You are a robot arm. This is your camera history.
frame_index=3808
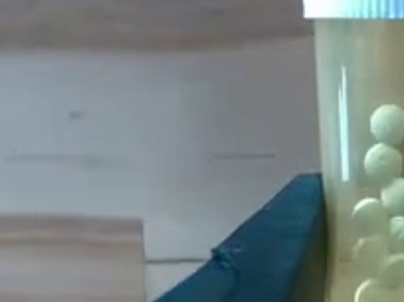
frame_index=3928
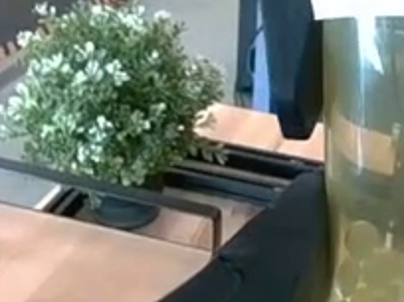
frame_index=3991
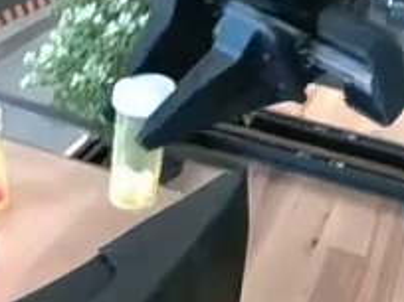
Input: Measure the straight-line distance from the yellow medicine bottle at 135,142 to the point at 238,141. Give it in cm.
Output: 38.4
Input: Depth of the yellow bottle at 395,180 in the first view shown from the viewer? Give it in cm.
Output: 8.7
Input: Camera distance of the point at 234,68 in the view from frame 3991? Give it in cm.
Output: 27.9
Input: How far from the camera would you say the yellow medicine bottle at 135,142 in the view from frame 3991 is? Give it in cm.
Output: 30.9
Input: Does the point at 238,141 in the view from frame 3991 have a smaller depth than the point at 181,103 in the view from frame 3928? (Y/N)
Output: N
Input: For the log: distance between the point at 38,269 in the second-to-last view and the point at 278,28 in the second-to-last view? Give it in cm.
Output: 30.8
